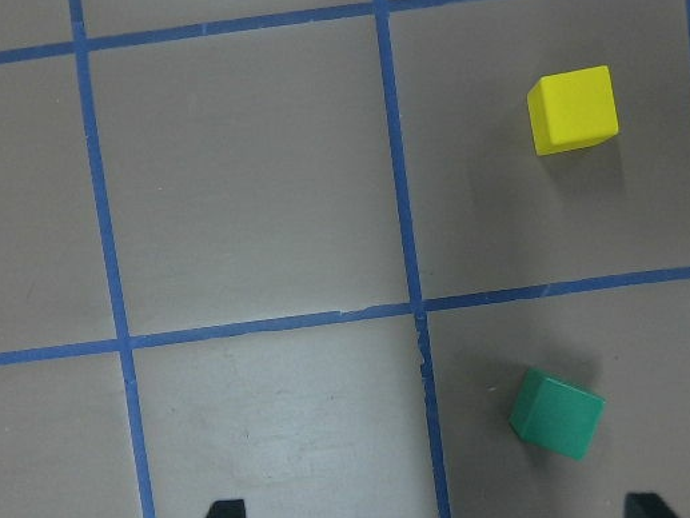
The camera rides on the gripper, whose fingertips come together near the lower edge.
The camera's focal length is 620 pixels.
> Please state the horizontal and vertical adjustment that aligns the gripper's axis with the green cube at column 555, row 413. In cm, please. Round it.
right by 11, down by 7
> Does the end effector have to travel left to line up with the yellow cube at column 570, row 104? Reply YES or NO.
NO.
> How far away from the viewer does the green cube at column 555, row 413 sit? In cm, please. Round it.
45
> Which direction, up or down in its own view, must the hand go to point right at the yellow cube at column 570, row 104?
up
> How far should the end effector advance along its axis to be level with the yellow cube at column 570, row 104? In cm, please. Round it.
30
